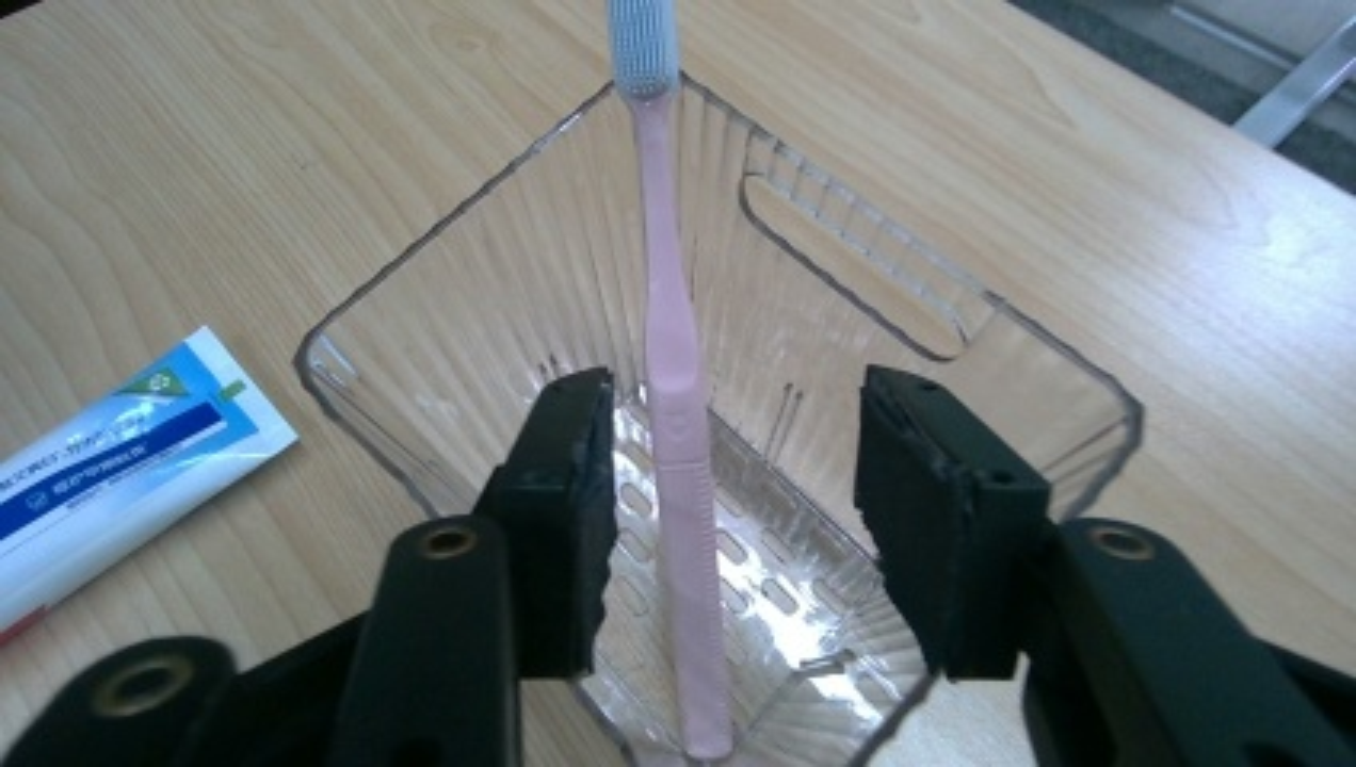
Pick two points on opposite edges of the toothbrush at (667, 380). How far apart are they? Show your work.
Actual span ≈ 1.1 cm
Edges: (648, 382), (702, 377)
Span in pixels = √((702 - 648)² + (382 - 377)²) = 54 px
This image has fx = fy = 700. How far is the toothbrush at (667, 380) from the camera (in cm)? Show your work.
Distance from the camera = focal length × actual span / span in pixels = 700 × 1.1 / 54 = 14.3 cm
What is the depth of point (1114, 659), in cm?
5.6
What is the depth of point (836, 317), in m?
0.14
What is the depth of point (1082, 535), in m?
0.07
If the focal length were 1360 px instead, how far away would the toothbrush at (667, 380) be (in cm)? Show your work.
Distance from the camera = focal length × actual span / span in pixels = 1360 × 1.1 / 54 = 27.7 cm
